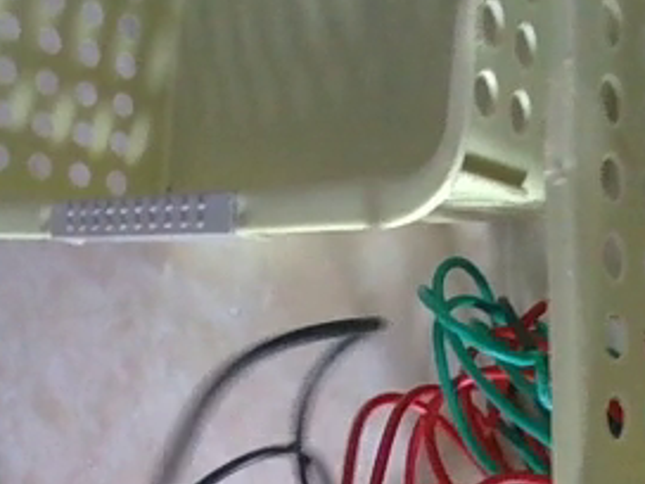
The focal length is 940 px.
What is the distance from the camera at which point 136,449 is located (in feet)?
1.22

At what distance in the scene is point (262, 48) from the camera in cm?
34.9

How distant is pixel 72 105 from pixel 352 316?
0.13m

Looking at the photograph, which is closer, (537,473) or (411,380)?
(537,473)

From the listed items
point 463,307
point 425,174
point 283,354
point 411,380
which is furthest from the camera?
point 283,354

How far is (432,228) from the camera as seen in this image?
0.939ft

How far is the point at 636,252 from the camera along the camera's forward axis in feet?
0.58

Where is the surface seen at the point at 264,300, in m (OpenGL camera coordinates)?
(-0.020, -0.021, -0.332)

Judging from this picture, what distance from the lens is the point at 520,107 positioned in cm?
19.1

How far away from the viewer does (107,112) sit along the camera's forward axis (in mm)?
361

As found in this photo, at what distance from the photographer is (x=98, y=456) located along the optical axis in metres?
0.39

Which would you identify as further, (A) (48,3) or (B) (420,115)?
(A) (48,3)

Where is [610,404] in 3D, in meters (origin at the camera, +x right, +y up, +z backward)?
(0.053, -0.030, -0.168)

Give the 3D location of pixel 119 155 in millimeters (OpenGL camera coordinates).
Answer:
(-76, 31, -364)

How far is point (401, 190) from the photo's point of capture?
190mm

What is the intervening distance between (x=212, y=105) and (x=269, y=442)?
12.9cm

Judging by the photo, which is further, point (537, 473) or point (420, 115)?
point (420, 115)

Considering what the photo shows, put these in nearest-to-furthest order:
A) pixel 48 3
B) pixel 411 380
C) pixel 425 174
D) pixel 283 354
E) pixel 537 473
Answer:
pixel 425 174 < pixel 537 473 < pixel 411 380 < pixel 283 354 < pixel 48 3

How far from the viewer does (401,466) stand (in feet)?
0.92

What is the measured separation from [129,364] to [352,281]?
0.401 ft

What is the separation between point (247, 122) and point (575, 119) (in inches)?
7.76

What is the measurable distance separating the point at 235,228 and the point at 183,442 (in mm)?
155

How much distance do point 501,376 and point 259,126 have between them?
0.485 feet
